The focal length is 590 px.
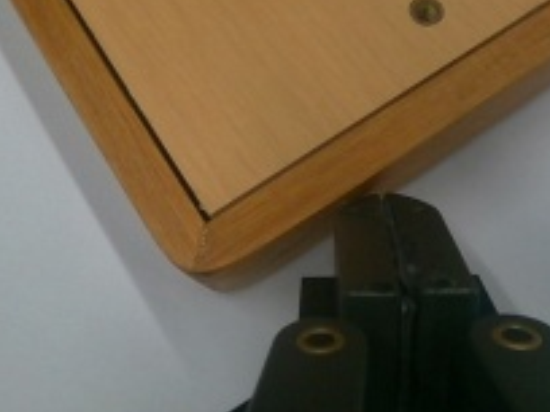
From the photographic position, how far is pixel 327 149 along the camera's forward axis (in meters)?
0.098

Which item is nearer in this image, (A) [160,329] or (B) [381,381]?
(B) [381,381]

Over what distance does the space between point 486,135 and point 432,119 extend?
20 mm

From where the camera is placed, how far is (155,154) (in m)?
0.112

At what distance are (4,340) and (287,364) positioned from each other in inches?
3.04

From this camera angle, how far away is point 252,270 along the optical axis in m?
0.111

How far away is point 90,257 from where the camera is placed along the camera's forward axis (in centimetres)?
12.1

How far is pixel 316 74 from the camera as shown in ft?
0.370

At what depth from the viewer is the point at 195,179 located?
0.109 meters

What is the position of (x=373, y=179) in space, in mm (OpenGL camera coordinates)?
(15, 4, -90)

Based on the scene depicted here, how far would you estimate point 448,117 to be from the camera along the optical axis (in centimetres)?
10.6

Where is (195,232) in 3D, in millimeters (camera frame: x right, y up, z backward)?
(-14, -5, -107)

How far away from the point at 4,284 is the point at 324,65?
0.252 ft

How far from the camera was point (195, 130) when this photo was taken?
112 mm

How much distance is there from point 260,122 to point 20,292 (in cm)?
5.8

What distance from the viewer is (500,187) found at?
115mm

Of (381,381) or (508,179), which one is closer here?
(381,381)

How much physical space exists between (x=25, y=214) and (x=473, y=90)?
9.3 cm

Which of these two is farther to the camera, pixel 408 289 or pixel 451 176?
pixel 451 176

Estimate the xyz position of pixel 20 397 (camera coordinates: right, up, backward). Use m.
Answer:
(-0.047, -0.036, -0.115)

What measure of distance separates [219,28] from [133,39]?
17mm
